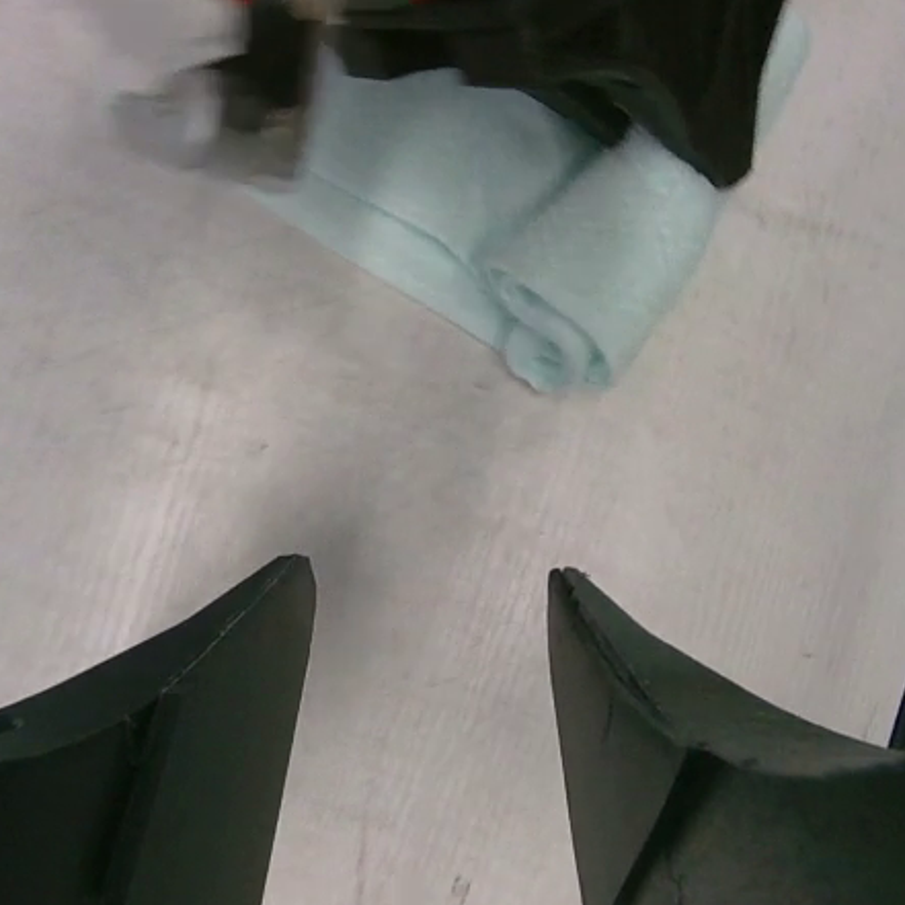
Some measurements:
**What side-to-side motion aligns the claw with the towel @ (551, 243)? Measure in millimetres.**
Right 32mm

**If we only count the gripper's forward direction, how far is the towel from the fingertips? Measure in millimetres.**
131mm

